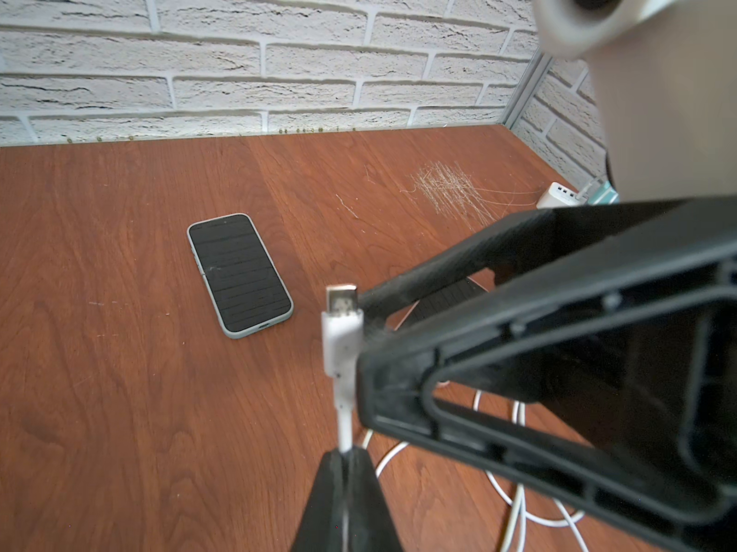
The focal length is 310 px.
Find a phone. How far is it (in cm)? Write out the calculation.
Pixel: (251, 297)
Edges: (206, 284), (271, 260)
Span in pixels = √((271 − 206)² + (284 − 260)²) = 69 px
Physical span ≈ 7.2 cm
Depth = focal length × physical span ÷ span in pixels = 310 × 7.2 ÷ 69 = 32.3 cm
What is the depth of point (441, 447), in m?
0.066
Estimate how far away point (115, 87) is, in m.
0.419
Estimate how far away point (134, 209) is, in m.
0.368
